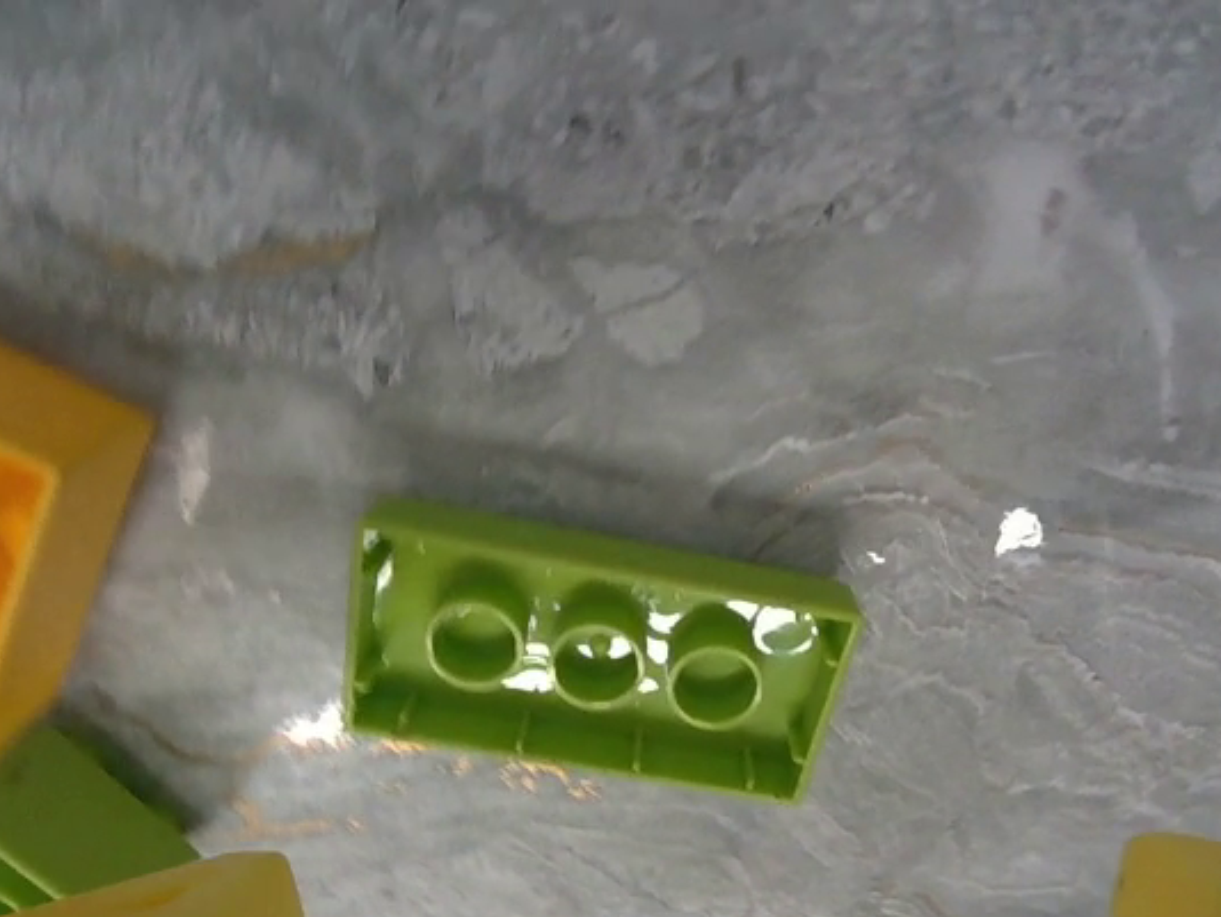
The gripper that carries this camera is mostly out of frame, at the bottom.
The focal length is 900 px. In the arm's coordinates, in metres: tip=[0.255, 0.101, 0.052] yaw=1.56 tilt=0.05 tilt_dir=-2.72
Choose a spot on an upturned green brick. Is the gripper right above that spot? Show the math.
Upturned green brick: at (597, 648)
Going straight down, the gripper lands at: (707, 724)
Offset right in the picture ≈ -0.015 m
Offset up in the picture ≈ 0.010 m
Picture right, in the arm's axes = (cos(yaw), sin(yaw)) = (cos(1.56), sin(1.56)) = (0.011, 1.000)
Picture up, in the arm's axes = (-sin(yaw), cos(yaw)) = (-1.000, 0.011)
Move = offset right × picture right + offset up × picture up = -0.015 × (0.011, 1.000) + 0.010 × (-1.000, 0.011) = (-0.010, -0.015) m
Target = tip + move = (0.255, 0.101) + (-0.010, -0.015) = (0.245, 0.086) m
Distance to move = √((-0.010)² + (-0.015)²) = 0.018 m
Lined up (within 0.02 m)? 0.018 < 0.02, so yes
